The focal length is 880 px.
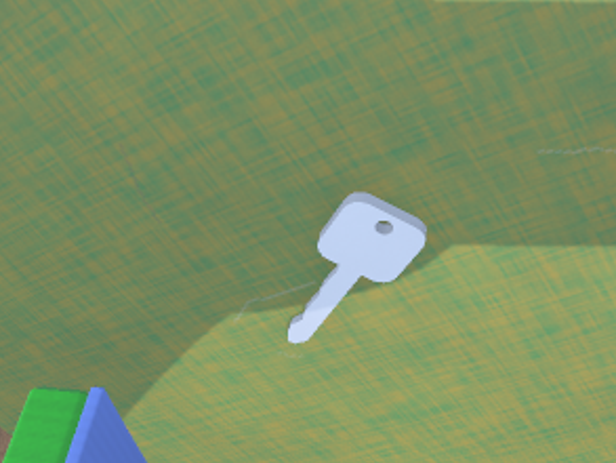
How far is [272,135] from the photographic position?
0.585 ft

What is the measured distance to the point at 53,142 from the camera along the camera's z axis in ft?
0.625

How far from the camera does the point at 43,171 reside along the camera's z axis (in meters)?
0.197

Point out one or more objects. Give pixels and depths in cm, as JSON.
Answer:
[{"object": "key", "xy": [360, 253], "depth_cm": 19.2}]

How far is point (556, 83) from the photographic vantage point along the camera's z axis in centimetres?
15.7

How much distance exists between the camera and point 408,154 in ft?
0.574

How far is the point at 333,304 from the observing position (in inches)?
8.10
